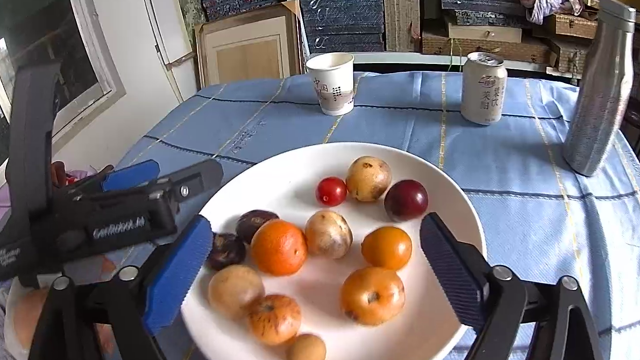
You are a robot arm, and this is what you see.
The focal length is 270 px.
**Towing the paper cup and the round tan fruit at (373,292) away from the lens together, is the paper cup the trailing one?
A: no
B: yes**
A

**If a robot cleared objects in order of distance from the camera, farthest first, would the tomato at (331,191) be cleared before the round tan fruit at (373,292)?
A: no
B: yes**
B

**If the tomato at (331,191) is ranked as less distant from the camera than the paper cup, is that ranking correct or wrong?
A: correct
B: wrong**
A

